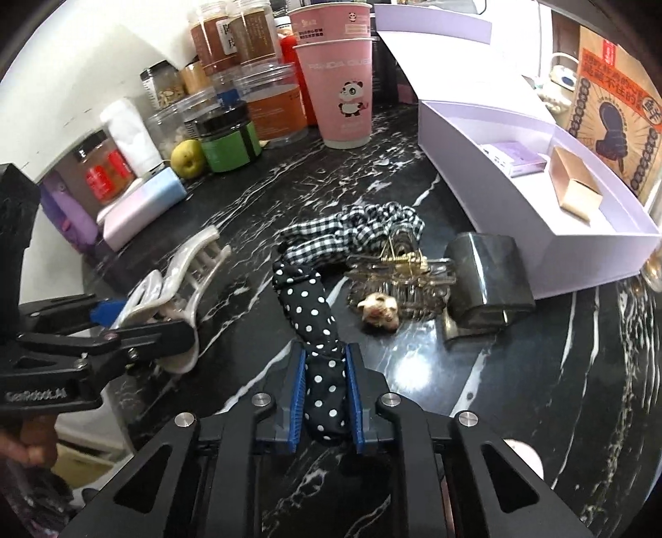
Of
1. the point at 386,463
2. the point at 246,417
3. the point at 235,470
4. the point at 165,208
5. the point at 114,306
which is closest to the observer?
the point at 235,470

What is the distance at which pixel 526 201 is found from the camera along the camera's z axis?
100 millimetres

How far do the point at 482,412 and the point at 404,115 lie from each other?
407 mm

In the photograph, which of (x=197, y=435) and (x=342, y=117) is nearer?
(x=197, y=435)

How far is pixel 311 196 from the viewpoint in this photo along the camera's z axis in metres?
0.217

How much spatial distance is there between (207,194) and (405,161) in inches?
8.76

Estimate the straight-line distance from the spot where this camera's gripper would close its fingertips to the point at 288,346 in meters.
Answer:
0.024

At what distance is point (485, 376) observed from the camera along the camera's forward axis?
4.26 inches

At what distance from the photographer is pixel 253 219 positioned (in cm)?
21.2

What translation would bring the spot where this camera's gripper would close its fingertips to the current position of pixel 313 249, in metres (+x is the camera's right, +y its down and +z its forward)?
(-0.008, -0.056, 0.020)

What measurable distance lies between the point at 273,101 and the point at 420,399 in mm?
329

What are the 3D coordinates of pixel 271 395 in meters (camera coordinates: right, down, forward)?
(-0.018, 0.038, 0.078)

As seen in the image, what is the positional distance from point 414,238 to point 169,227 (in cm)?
24.3

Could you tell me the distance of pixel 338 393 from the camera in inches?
3.97

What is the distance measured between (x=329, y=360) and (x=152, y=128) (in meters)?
0.407

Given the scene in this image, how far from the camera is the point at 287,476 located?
0.096m

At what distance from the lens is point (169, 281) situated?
0.408 ft

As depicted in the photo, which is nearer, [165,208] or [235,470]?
[235,470]

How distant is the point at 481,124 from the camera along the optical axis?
0.221 m

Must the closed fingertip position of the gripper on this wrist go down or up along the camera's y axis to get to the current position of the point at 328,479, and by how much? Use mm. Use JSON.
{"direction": "down", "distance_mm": 55}

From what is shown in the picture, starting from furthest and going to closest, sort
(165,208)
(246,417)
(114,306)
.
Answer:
(165,208) > (114,306) > (246,417)

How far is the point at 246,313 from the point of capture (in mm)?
155

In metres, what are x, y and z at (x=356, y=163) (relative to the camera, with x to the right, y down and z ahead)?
(0.032, -0.124, 0.243)

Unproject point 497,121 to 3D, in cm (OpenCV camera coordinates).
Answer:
(21.0, -19.8, 21.2)

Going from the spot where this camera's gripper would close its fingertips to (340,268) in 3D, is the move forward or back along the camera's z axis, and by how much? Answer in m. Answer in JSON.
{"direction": "forward", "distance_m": 0.035}

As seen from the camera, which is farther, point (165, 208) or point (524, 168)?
point (165, 208)

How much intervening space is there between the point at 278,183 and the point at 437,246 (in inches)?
6.56
